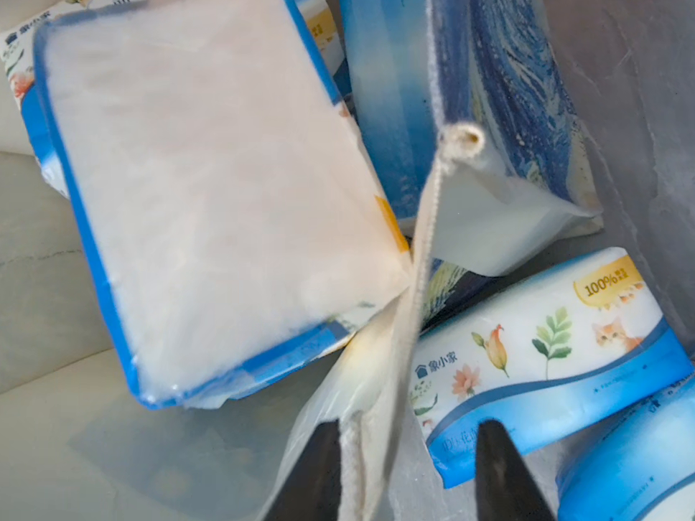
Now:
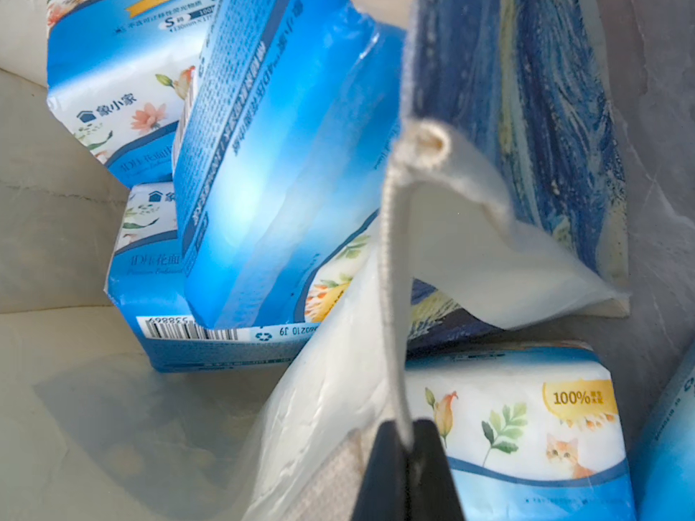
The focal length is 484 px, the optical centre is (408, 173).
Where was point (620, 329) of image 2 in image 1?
hidden
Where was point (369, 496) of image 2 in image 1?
on the gripper
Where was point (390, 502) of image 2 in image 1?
on the gripper
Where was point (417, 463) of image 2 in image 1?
on the gripper
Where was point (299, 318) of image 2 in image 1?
hidden
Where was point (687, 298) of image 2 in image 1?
out of view
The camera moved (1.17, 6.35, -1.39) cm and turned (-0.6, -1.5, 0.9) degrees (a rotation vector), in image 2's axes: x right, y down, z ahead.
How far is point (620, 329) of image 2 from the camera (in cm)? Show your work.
Same point in image 1: hidden, so can't triangulate
Estimated depth ≈ 31.0 cm
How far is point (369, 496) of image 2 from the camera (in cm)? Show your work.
Same point in image 1: it moves with the camera, so can't triangulate
Estimated depth ≈ 7.3 cm
